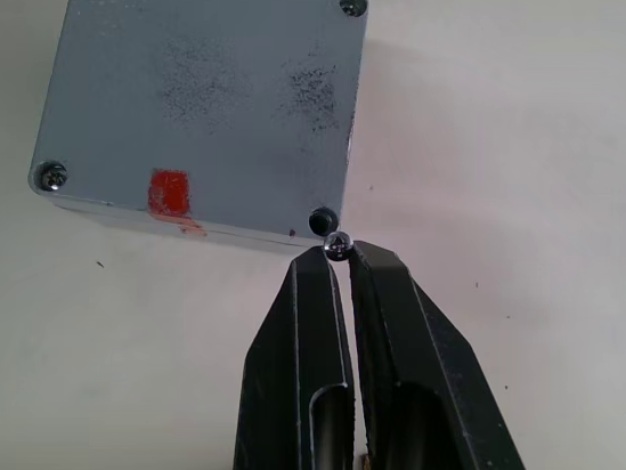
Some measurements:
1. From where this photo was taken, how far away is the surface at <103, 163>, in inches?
4.3 inches
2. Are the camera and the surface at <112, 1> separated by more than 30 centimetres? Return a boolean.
False
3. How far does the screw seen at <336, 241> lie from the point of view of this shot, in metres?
0.108 metres
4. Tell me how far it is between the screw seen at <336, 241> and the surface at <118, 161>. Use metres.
0.058 metres
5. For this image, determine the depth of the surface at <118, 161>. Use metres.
0.111 metres
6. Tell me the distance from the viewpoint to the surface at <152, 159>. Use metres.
0.112 metres
